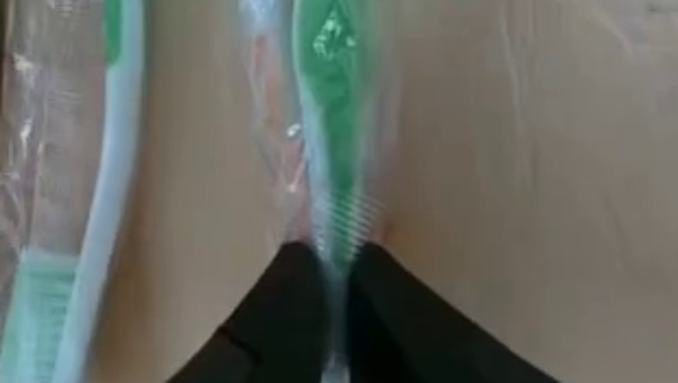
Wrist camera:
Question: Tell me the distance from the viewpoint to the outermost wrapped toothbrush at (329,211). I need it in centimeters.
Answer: Somewhere near 10.8 centimetres.

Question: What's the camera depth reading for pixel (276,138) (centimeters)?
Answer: Somewhere near 11.7 centimetres.

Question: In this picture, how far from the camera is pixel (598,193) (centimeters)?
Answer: It's about 11.1 centimetres away.

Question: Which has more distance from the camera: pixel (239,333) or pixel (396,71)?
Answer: It's pixel (396,71).

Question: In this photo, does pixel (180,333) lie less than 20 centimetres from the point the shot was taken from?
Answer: Yes.

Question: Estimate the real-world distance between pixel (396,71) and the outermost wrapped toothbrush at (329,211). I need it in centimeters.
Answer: Just about 2.5 centimetres.

